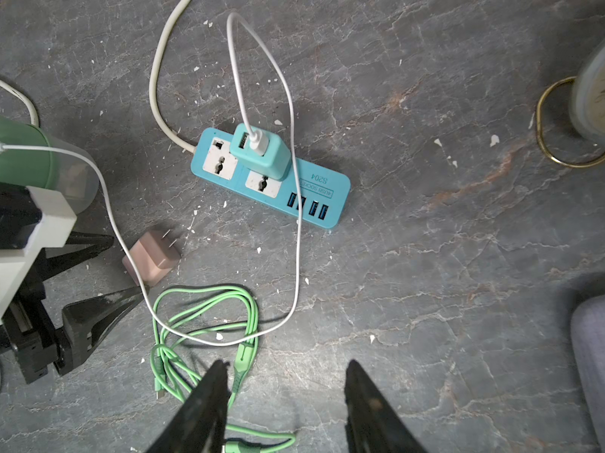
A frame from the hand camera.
[INFO] more distant of point (x=414, y=219) / point (x=27, y=247): Point (x=414, y=219)
[INFO] more distant of point (x=245, y=49) / point (x=501, y=353): Point (x=245, y=49)
[INFO] measured depth of point (x=370, y=271): 25.4 centimeters
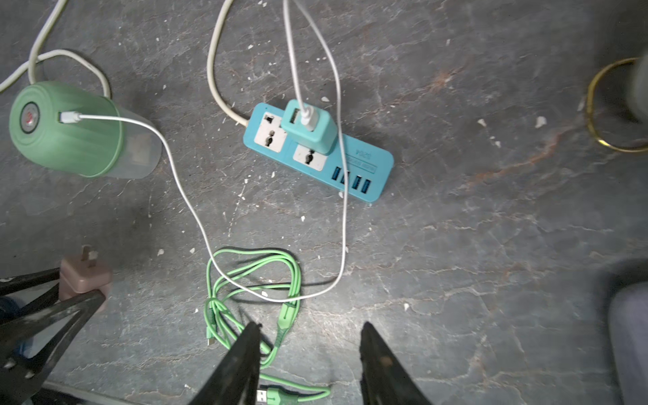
[INFO] measured depth of point (x=85, y=299): 20.7 centimeters
